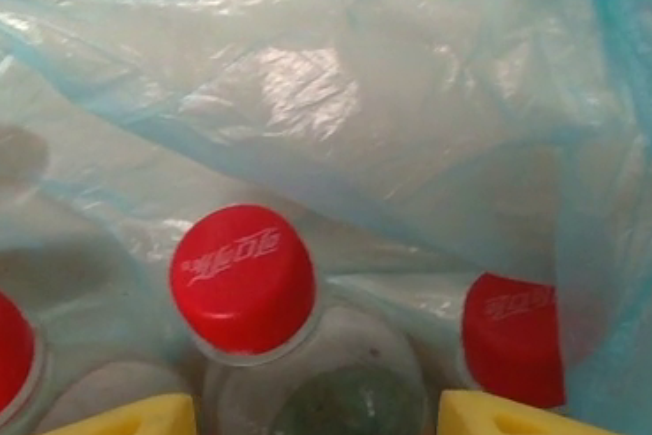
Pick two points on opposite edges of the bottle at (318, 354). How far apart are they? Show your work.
True span ≈ 4.8 cm
Edge pixels: (206, 383), (399, 334)
Span in pixels = √((399 − 206)² + (383 − 334)²) = 199 px
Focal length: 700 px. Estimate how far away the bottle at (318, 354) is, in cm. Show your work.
Depth = focal length × true span / span in pixels = 700 × 4.8 / 199 = 16.9 cm
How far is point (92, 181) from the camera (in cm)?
14.6
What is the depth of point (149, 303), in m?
0.167
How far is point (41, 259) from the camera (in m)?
0.154
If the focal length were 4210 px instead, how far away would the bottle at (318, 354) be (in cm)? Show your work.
Depth = focal length × true span / span in pixels = 4210 × 4.8 / 199 = 101.5 cm
